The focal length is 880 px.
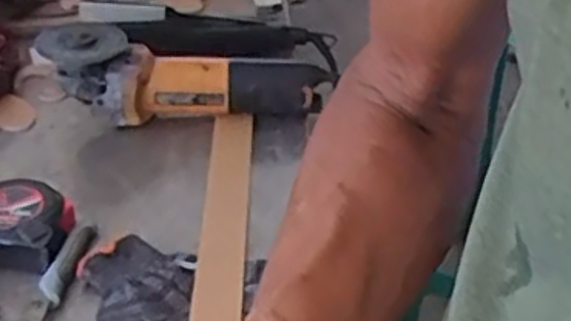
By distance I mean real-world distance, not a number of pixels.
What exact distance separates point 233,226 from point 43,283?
0.165 meters

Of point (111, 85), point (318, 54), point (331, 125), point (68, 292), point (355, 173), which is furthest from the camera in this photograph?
point (318, 54)

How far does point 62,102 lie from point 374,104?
0.618 metres

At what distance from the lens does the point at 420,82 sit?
404 mm

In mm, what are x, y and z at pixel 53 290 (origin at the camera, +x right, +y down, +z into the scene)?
(-181, 102, 704)

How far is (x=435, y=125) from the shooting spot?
1.403ft

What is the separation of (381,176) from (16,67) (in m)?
0.743

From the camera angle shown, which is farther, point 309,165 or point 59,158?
point 59,158

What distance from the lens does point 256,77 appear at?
3.003 feet

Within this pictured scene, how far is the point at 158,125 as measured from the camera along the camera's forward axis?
93.8 centimetres

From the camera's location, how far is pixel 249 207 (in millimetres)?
796

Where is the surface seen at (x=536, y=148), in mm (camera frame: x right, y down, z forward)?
(77, -4, 266)

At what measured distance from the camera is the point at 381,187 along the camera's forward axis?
1.263 ft

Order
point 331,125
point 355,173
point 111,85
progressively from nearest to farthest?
point 355,173, point 331,125, point 111,85

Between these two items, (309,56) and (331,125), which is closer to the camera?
(331,125)

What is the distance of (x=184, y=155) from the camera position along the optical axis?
0.900 meters

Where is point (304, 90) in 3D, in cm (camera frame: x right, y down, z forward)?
(2.0, -7.3, 91.4)

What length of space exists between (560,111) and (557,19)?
2.7 centimetres

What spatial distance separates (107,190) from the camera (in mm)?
849

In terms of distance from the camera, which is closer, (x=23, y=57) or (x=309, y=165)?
(x=309, y=165)

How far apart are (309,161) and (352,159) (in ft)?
0.079

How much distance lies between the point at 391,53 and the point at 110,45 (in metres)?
0.548

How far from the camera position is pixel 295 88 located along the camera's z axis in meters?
0.918
